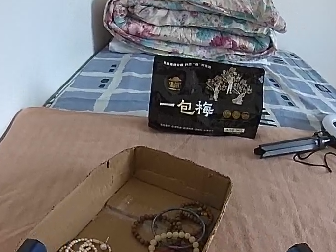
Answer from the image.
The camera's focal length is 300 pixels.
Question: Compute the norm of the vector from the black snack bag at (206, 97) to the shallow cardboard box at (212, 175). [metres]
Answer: 0.23 metres

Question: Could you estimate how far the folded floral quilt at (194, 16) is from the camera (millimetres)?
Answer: 1110 millimetres or so.

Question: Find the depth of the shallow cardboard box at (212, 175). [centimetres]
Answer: 43 centimetres.

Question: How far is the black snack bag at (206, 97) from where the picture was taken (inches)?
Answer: About 24 inches from the camera.

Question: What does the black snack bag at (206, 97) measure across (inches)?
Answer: I'd estimate 6 inches.

